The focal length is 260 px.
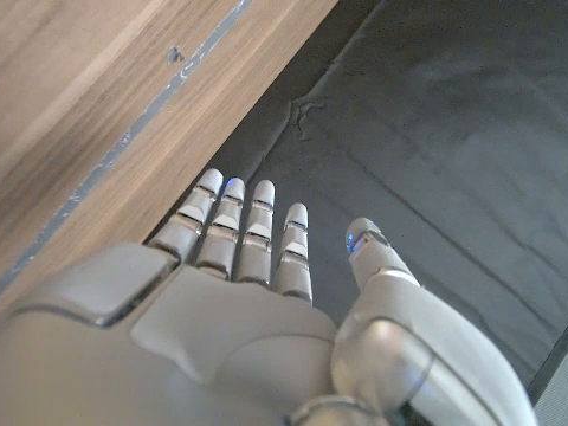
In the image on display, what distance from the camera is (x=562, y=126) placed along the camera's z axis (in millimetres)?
612

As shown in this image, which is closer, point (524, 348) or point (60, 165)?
point (60, 165)

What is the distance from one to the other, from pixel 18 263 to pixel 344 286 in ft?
1.57

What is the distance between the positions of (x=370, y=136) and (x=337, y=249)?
0.745 ft

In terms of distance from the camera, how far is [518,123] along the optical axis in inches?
23.60

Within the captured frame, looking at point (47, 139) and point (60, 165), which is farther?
point (60, 165)

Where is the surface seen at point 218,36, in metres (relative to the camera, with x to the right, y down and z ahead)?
(-0.066, -0.163, 0.267)

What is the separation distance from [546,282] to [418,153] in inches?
15.02

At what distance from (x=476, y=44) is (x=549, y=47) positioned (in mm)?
177

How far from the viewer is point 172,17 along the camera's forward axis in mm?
198

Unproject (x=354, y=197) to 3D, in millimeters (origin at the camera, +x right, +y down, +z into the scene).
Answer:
(143, -29, 544)

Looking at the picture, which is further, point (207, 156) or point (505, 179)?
point (505, 179)

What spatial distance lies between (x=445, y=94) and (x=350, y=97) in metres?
0.21

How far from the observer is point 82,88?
16.9 centimetres

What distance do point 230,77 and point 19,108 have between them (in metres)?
0.25

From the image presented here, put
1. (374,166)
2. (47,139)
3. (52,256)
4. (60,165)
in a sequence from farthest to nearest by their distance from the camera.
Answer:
(374,166), (52,256), (60,165), (47,139)

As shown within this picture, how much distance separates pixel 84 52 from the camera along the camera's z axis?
0.15 metres

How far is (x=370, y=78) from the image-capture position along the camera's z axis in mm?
570

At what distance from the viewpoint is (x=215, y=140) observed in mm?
472

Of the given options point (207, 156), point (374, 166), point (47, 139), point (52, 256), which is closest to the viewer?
point (47, 139)

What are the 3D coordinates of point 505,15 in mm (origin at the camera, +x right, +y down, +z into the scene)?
(496, -407, 620)

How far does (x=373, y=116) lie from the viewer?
0.56 metres

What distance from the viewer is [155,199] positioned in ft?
1.33
